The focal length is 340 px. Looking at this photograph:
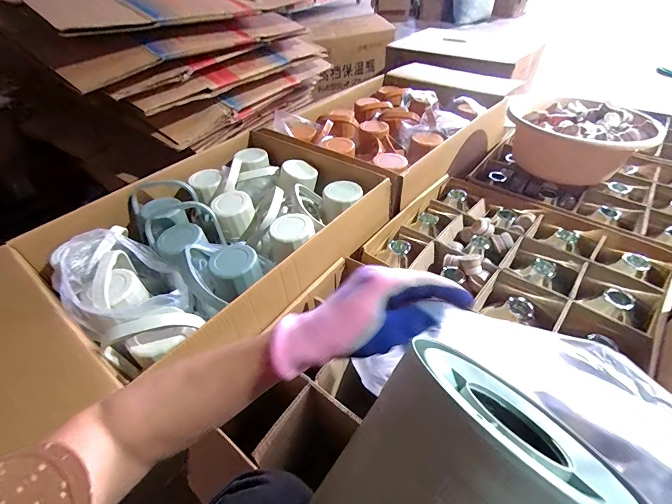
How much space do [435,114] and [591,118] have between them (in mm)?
470

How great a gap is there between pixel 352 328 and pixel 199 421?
162mm

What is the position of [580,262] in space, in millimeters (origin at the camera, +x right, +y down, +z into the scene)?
(568, 25, 779)

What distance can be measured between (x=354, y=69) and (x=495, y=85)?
44.98 inches

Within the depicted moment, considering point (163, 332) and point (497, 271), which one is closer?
point (163, 332)

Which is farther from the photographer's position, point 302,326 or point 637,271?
point 637,271

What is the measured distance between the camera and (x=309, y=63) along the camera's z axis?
53.66 inches

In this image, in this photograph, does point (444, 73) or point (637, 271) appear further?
point (444, 73)

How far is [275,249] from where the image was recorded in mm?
918

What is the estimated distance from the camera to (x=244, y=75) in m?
1.20

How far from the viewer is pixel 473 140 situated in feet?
3.84

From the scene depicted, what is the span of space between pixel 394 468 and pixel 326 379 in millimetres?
422

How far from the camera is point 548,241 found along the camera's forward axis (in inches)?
33.84

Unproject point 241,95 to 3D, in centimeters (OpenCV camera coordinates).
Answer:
(-33.6, -55.6, 119.2)

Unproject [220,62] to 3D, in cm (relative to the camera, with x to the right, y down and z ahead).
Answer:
(-38.7, -63.9, 113.0)

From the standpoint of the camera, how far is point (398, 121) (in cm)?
123.8

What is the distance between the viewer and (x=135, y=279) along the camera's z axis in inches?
27.55

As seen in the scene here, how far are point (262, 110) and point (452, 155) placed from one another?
0.76 metres

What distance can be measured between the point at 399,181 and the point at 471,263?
0.28 metres

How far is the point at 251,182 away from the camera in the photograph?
1002mm

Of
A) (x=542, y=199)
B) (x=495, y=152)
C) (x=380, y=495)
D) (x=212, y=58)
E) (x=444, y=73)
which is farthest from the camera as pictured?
(x=444, y=73)

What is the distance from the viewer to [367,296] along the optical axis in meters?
0.27

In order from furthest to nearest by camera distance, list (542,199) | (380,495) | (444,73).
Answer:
(444,73)
(542,199)
(380,495)
